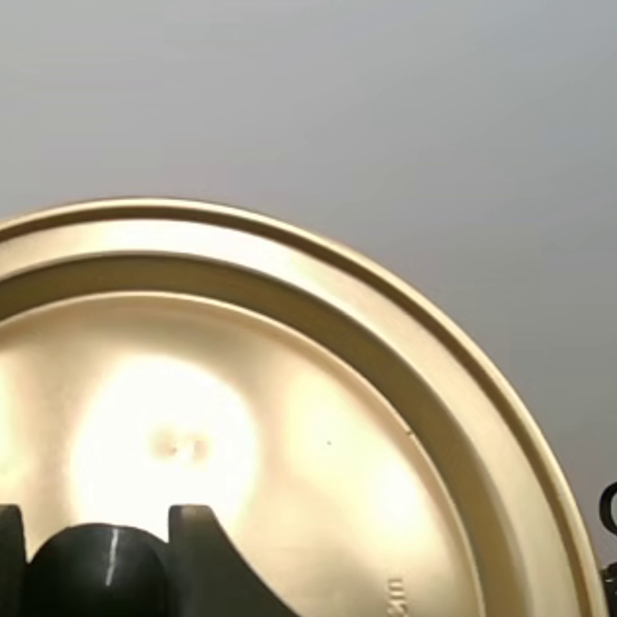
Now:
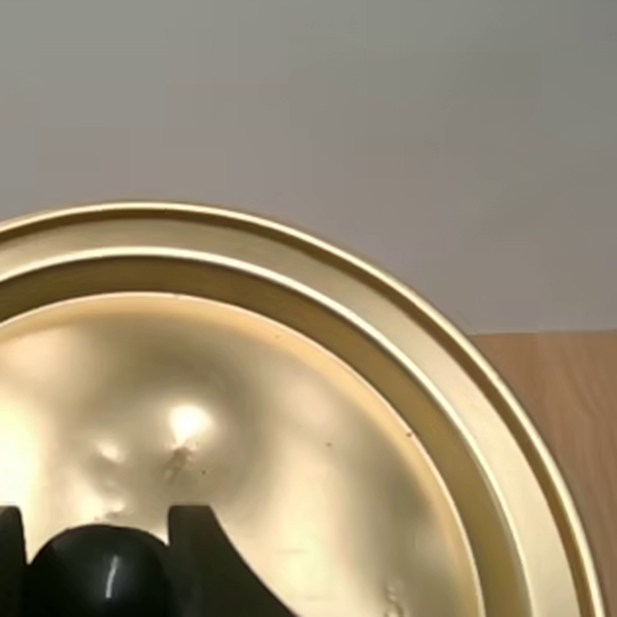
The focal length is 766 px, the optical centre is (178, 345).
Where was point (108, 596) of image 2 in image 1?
moved
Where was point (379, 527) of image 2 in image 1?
moved
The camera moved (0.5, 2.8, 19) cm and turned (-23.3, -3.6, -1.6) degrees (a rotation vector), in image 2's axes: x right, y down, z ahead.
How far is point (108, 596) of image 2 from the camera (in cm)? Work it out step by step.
Match in image 1: it moved, so can't triangulate
Depth by eye ≈ 11.2 cm
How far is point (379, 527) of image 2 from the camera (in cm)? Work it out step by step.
Match in image 1: it moved, so can't triangulate
Depth by eye ≈ 13.7 cm
